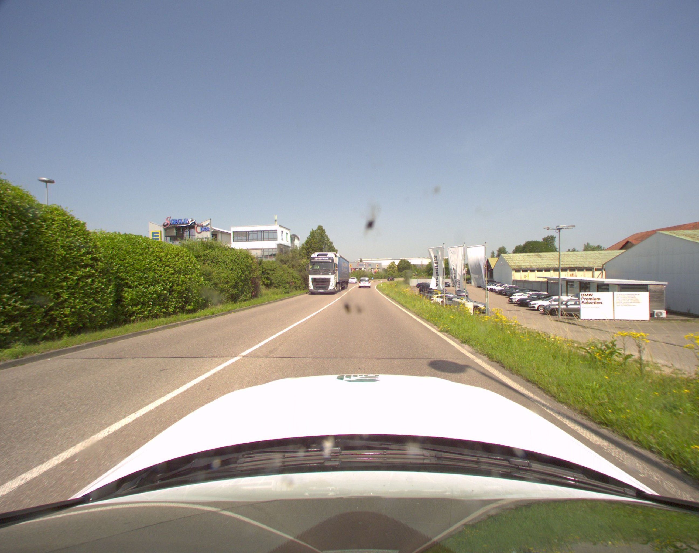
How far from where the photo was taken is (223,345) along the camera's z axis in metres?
6.19

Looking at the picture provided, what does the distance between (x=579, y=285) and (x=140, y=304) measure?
3735 cm

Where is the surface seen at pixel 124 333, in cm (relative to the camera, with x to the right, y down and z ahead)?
(-649, 164, 739)

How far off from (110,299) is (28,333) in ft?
5.89

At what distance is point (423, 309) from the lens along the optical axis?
10445 millimetres

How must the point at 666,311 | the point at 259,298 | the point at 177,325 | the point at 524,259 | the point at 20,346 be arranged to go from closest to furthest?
the point at 20,346 < the point at 177,325 < the point at 259,298 < the point at 666,311 < the point at 524,259

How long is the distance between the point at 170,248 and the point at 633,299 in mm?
29194

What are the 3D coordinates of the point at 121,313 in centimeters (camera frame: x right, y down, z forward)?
(-728, 117, 817)

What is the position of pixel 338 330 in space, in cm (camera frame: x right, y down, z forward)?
(-45, 159, 752)

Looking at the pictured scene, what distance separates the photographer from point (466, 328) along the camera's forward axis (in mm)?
6760

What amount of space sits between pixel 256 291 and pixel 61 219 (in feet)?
35.4

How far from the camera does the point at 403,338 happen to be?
650 centimetres

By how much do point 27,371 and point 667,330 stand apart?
88.9ft

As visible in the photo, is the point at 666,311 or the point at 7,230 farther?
the point at 666,311

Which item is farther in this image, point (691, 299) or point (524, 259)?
point (524, 259)

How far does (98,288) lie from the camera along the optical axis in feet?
23.4

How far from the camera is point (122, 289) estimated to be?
27.6 feet

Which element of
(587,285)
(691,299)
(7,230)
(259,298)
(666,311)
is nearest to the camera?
(7,230)

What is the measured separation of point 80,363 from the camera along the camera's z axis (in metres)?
5.20

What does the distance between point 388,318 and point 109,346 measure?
26.5 feet

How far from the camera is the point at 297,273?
2766 cm

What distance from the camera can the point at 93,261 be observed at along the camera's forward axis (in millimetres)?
7296

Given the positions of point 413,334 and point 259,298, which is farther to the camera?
point 259,298
